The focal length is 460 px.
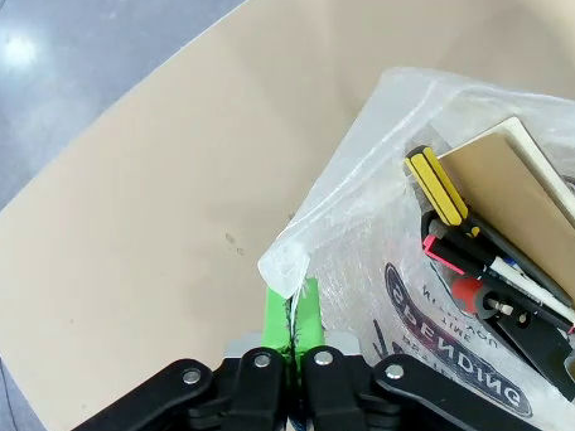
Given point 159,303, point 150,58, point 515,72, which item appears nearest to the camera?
point 515,72

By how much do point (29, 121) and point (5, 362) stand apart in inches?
49.70

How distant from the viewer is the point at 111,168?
0.41m

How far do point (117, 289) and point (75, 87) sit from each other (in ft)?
4.07

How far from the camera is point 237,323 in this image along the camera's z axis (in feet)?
1.29

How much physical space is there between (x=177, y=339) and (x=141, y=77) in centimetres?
115.7

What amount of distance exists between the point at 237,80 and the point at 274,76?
0.03m

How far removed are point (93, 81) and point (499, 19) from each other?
4.458 feet

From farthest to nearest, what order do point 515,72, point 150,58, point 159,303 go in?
point 150,58 > point 159,303 > point 515,72

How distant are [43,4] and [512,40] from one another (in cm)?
167.6

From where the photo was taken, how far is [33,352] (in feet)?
1.42

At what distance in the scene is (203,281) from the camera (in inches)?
15.57

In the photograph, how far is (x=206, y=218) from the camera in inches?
15.48

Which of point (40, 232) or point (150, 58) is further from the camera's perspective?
point (150, 58)

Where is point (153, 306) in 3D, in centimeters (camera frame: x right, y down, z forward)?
(-12.4, 8.4, 40.4)

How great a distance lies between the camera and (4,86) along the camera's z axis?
1.45 meters

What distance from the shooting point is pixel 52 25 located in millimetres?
1414

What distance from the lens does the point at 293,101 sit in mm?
378

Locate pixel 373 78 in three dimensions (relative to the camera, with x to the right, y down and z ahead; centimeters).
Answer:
(7.2, -11.4, 36.6)

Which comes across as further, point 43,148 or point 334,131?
point 43,148

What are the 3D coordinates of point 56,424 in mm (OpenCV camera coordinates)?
(-259, 234, 431)

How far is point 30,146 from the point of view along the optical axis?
143.4 centimetres
